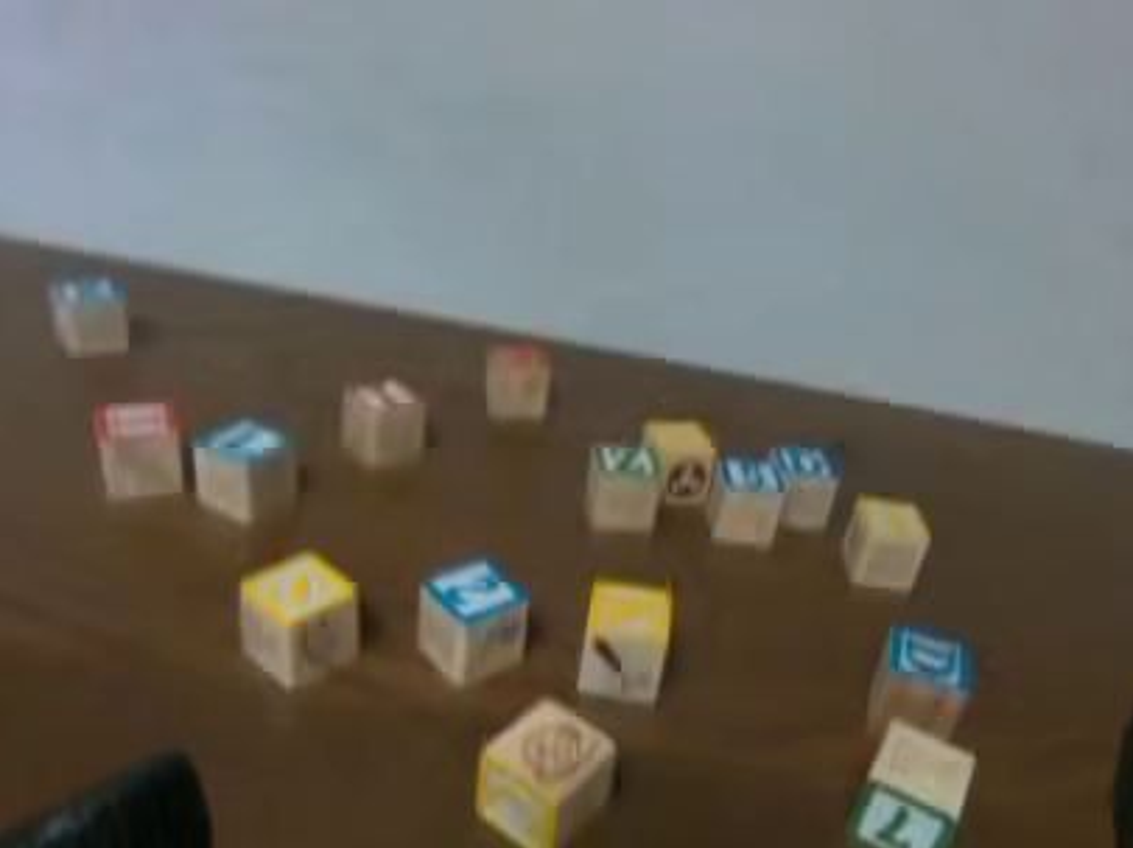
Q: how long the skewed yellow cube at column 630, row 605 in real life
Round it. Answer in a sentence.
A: End to end, the skewed yellow cube at column 630, row 605 spans about 0.04 meters.
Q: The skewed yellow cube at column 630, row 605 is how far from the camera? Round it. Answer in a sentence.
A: The z-distance from the camera to the skewed yellow cube at column 630, row 605 is 0.34 meters.
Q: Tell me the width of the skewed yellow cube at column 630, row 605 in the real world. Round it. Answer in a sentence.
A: The physical width of the skewed yellow cube at column 630, row 605 comes out to 0.03 meters.
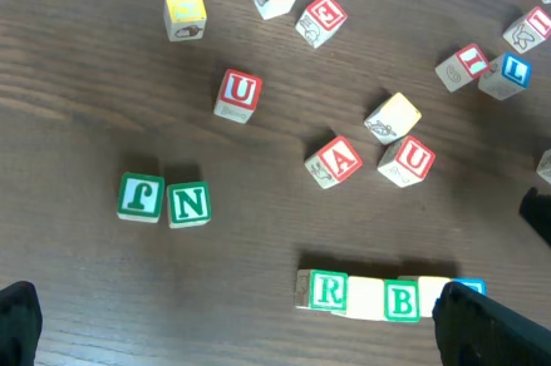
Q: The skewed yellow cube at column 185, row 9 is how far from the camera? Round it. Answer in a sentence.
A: The z-distance from the camera to the skewed yellow cube at column 185, row 9 is 0.34 meters.
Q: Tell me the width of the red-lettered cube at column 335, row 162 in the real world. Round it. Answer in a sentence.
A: The physical width of the red-lettered cube at column 335, row 162 comes out to 0.04 meters.
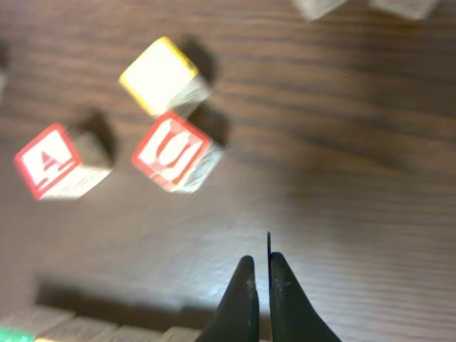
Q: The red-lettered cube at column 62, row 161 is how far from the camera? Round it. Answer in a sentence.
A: The z-distance from the camera to the red-lettered cube at column 62, row 161 is 0.16 meters.
